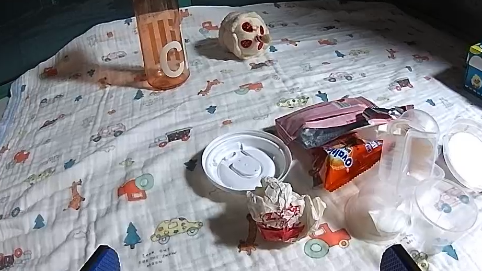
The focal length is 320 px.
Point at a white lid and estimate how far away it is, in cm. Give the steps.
Pixel: (237, 159)
Edge pixels: (204, 170), (288, 149)
Apparent size = sqrt((288 - 204)^2 + (170 - 149)^2) = 87 px
True size: about 9.6 cm
Distance from the camera = focal length * true size / apparent size = 320 * 9.6 / 87 = 35.3 cm
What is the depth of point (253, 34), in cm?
53.1
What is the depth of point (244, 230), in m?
0.30
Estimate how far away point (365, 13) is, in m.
0.77
